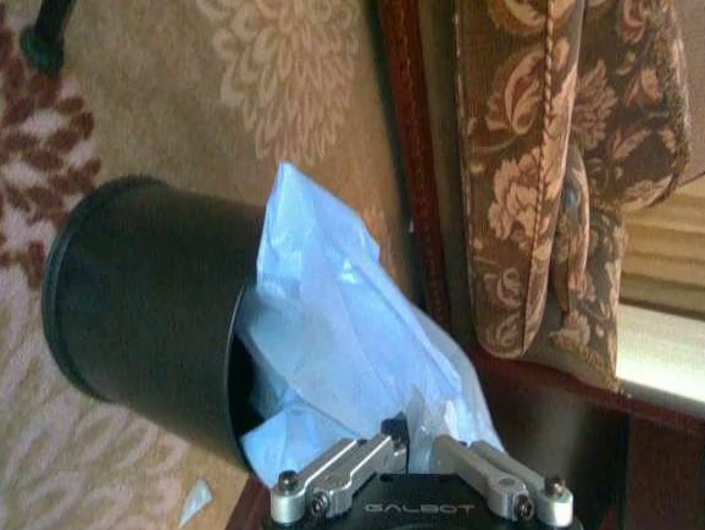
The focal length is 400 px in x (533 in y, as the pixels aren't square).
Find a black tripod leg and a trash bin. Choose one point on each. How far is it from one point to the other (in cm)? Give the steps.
Black tripod leg: at (42, 39), depth ≈ 38.6 cm
Trash bin: at (150, 268), depth ≈ 39.2 cm
Offset across the image ≈ 19.6 cm
Depth offset = 39.2 - 38.6 = 0.6 cm
Total distance = sqrt(offset across the image^2 + depth offset^2) = sqrt(19.6^2 + 0.6^2) = 19.6 cm
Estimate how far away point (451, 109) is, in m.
0.890
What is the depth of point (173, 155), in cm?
54.7
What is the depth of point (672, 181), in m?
1.532
